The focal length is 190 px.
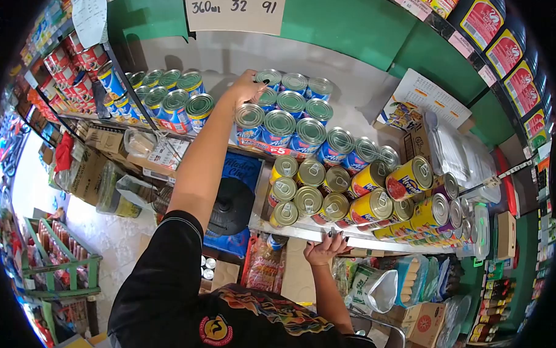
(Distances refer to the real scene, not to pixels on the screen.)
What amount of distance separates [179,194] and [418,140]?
0.653 m

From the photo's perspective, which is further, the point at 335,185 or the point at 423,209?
the point at 335,185

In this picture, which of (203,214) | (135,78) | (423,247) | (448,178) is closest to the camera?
(203,214)

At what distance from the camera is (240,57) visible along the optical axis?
0.514 metres

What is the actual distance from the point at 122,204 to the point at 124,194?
13.5 cm

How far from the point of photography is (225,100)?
1.180 ft

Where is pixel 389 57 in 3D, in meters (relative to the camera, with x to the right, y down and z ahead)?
(0.305, -0.320, 0.373)

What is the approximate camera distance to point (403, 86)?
1.327 ft

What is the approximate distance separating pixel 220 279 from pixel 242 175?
0.717 m

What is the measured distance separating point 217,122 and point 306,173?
229mm

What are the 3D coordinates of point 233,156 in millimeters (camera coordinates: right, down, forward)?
(-284, -112, 1172)

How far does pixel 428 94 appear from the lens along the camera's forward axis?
15.18 inches

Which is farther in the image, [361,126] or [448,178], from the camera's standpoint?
[361,126]

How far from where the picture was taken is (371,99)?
54.0 centimetres

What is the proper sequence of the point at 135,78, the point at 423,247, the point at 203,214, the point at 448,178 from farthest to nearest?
the point at 423,247 → the point at 135,78 → the point at 448,178 → the point at 203,214

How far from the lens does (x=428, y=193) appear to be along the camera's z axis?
36.4 centimetres

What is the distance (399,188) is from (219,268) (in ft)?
3.807

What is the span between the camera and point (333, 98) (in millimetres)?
604

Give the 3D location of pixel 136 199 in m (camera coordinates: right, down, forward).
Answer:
(-0.984, 0.170, 1.020)

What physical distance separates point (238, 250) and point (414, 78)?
119.1 centimetres

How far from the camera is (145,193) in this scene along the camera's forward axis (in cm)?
127.0

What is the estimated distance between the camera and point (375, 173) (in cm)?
36.2

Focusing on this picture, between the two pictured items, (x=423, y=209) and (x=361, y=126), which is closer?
(x=423, y=209)
